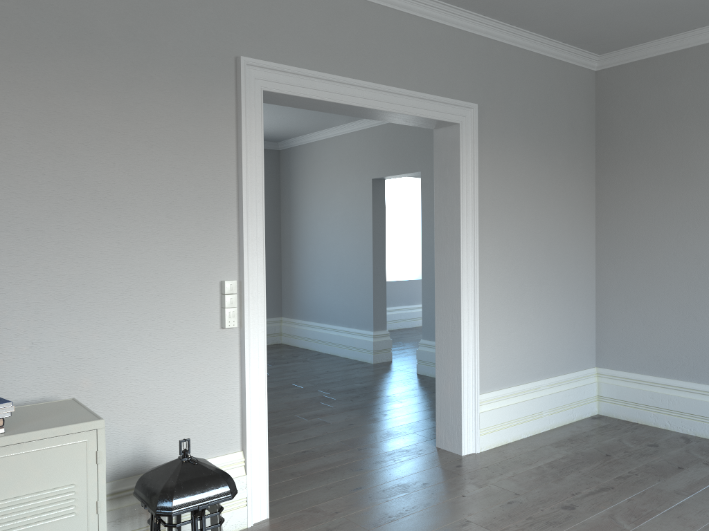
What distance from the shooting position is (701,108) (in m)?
4.14

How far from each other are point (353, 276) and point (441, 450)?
3454 mm

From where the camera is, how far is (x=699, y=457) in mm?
3760

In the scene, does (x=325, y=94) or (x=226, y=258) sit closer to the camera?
(x=226, y=258)

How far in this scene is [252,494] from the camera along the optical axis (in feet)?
9.49

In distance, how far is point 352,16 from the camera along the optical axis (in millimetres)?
3275

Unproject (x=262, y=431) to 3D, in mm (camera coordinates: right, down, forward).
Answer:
(-444, 816, 2949)

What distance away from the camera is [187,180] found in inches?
107

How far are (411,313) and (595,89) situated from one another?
569cm

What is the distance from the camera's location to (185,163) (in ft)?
8.91

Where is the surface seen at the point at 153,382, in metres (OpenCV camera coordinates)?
(-0.86, 0.52, 2.64)

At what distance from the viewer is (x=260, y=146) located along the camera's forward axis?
2.93 meters

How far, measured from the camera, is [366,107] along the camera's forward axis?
333 centimetres

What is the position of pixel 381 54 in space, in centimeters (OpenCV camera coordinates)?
(15, -115, 341)

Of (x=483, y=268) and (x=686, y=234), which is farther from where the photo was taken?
(x=686, y=234)

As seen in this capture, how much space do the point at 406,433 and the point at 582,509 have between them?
58.3 inches

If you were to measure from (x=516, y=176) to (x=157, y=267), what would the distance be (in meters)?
2.53

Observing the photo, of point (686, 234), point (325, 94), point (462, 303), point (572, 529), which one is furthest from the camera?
point (686, 234)

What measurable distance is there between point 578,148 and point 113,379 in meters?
3.64

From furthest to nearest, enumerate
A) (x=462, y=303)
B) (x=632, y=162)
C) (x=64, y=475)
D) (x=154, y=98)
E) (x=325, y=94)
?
(x=632, y=162) → (x=462, y=303) → (x=325, y=94) → (x=154, y=98) → (x=64, y=475)

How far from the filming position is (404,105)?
11.4ft

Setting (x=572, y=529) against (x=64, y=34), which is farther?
(x=572, y=529)

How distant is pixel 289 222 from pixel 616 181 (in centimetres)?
462
